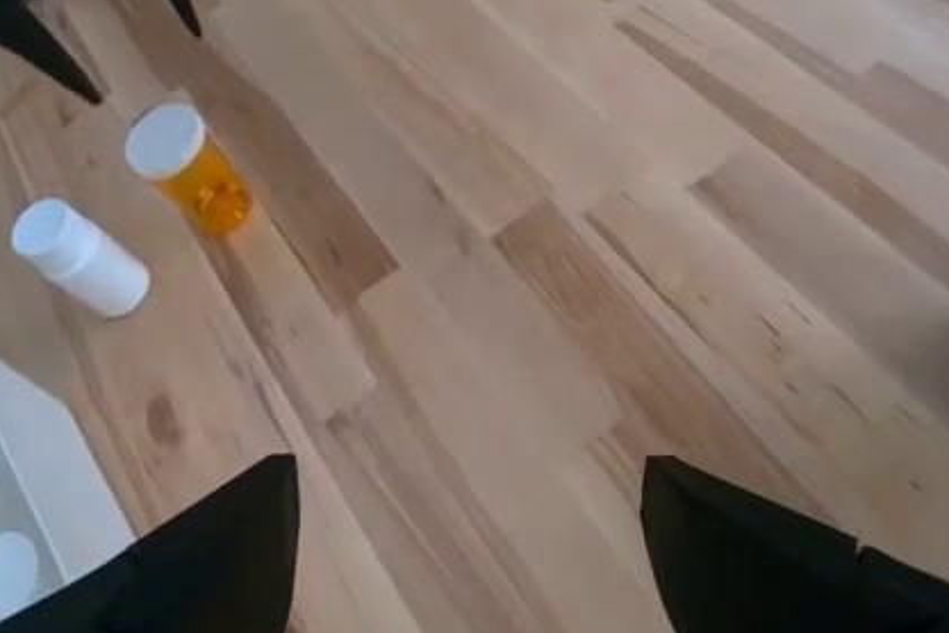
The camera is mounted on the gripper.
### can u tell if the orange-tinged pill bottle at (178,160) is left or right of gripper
Left.

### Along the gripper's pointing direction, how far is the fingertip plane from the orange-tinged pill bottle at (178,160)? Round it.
Approx. 12 inches.

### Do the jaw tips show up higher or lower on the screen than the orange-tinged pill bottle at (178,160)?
Lower.

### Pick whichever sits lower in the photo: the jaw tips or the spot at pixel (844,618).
The spot at pixel (844,618).

